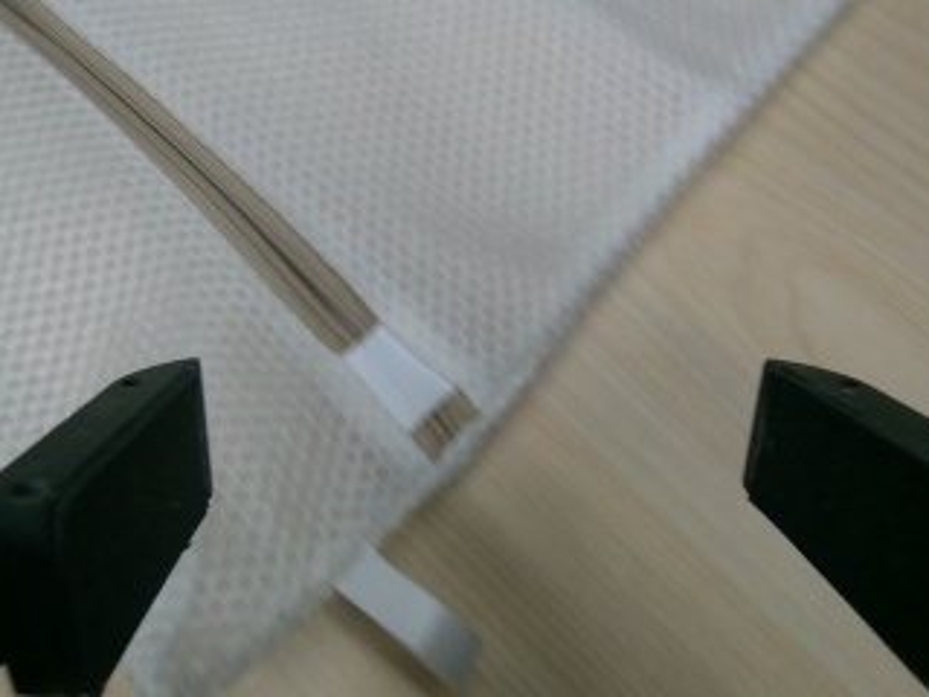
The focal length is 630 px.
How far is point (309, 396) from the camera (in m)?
0.148
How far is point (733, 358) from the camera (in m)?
0.150
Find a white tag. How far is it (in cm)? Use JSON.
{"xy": [407, 614], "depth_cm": 13.5}
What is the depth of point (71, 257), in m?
0.155
